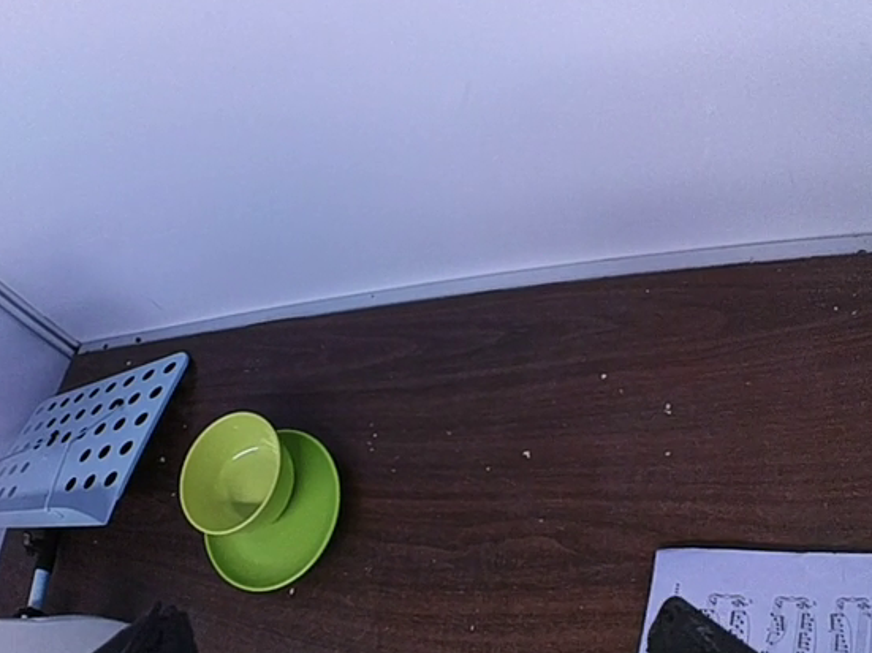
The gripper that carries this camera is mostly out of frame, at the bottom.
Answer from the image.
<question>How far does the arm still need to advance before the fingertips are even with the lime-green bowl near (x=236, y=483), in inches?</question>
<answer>Something like 12.8 inches.</answer>
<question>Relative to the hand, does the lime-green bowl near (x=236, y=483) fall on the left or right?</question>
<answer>For the lime-green bowl near (x=236, y=483), it's left.</answer>
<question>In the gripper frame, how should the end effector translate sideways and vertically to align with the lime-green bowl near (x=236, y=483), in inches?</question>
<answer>Go 6.6 inches to the left and 8.5 inches down.</answer>
